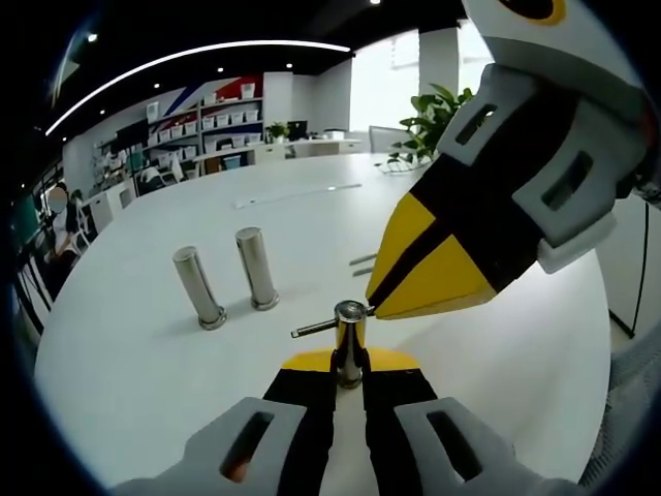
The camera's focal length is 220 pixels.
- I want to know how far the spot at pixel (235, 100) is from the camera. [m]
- 3.586 m
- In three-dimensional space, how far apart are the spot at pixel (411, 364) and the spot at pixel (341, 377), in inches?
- 1.9 in
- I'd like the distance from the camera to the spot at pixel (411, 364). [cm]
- 8.2 cm
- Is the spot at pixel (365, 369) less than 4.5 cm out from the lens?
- no
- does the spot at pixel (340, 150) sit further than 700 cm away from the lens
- no
